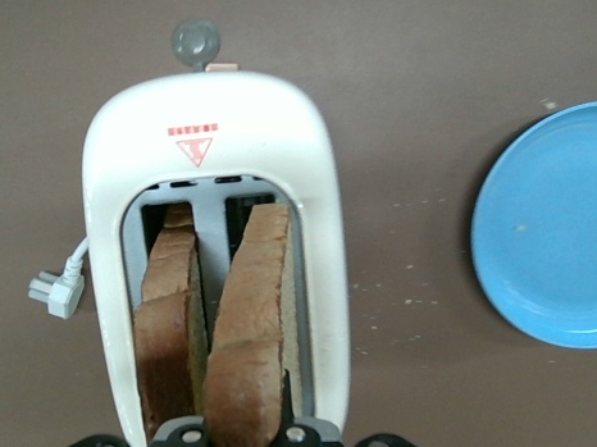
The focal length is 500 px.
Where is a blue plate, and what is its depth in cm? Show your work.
Position in the image: (582, 219)
Endpoints: (581, 105), (581, 347)
Span in pixels = 347 − 105 = 242 px
Actual span ≈ 19.5 cm
Depth = focal length × actual span / span in pixels = 500 × 19.5 / 242 = 40.3 cm
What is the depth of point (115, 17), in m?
0.378
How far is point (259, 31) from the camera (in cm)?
38.2
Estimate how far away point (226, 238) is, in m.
0.249
